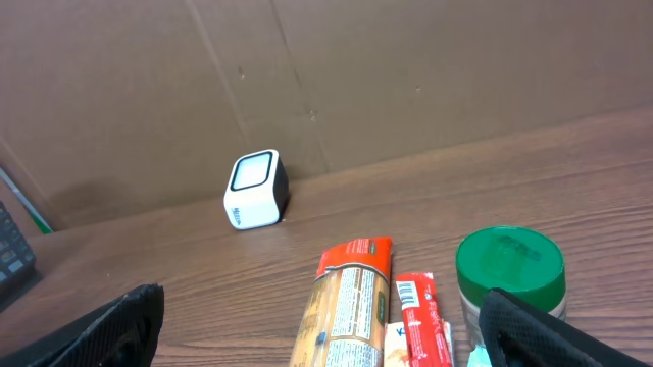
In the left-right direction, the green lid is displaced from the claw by 4.9 inches right.
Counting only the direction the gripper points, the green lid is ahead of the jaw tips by 4.3 inches.
